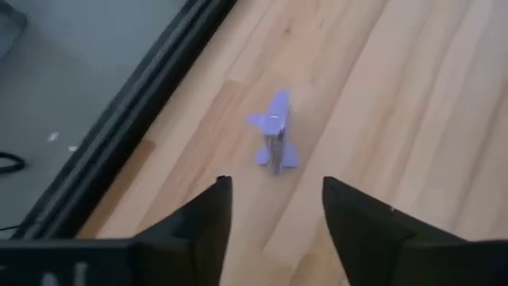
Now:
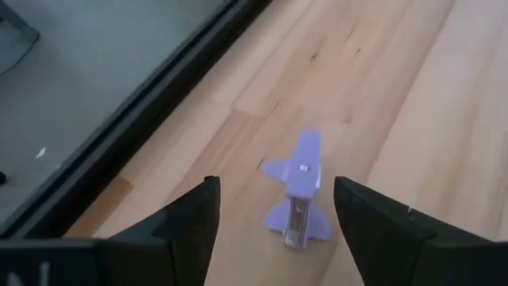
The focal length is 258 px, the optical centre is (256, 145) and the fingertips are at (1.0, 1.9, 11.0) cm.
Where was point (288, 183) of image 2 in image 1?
[264, 128]
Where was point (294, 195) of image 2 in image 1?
[268, 135]
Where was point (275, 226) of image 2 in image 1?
[261, 161]
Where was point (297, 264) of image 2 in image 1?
[276, 187]
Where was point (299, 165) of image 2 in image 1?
[272, 115]
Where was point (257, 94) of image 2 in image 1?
[244, 66]
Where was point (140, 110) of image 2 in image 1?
[150, 92]
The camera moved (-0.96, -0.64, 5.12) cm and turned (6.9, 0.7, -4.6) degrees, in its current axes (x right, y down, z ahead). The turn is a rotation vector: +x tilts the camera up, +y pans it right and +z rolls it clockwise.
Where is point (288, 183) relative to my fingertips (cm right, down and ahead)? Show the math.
Match in image 1: (264, 128)
Lens distortion: small
Without the rotation = (264, 128) rotated by (-6.9, -0.7, 4.6) degrees = (261, 160)
Parallax in x = 261 − 288 = -27 px
Pixels from centre = 261 − 256 = 5 px
Depth = (focal length × move right − pixels from centre × move ahead) / parallax = (258 × (-0.96) − 5 × 5.12) / (-27) = (-247.68 − 25.6) / (-27) = -273.28 / (-27) = 10.1 cm
Right of the camera = (x − centre x) × depth / focal length = (288 − 256) × 10.1 / 258 = 1.3 cm
Down from the camera = (y − centre y) × depth / focal length = (183 − 145) × 10.1 / 258 = 1.5 cm
Offset = (right, down, depth) − fingertips = (1.3, 1.5, 10.1) − (1.0, 1.9, 11.0) = (0.3, -0.4, -0.9) cm
Between the fingers? yes
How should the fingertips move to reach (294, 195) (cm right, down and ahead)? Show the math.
Match in image 1: (268, 135)
Lens distortion: small
Without the rotation = (268, 135) rotated by (-6.9, -0.7, 4.6) degrees = (264, 167)
Parallax in x = 264 − 294 = -30 px
Pixels from centre = 264 − 256 = 8 px
Depth = (focal length × move right − pixels from centre × move ahead) / parallax = (258 × (-0.96) − 8 × 5.12) / (-30) = (-247.68 − 40.96) / (-30) = -288.64 / (-30) = 9.6 cm
Right of the camera = (x − centre x) × depth / focal length = (294 − 256) × 9.6 / 258 = 1.4 cm
Down from the camera = (y − centre y) × depth / focal length = (195 − 145) × 9.6 / 258 = 1.9 cm
Offset = (right, down, depth) − fingertips = (1.4, 1.9, 9.6) − (1.0, 1.9, 11.0) = (0.4, 0.0, -1.4) cm
Between the fingers? yes
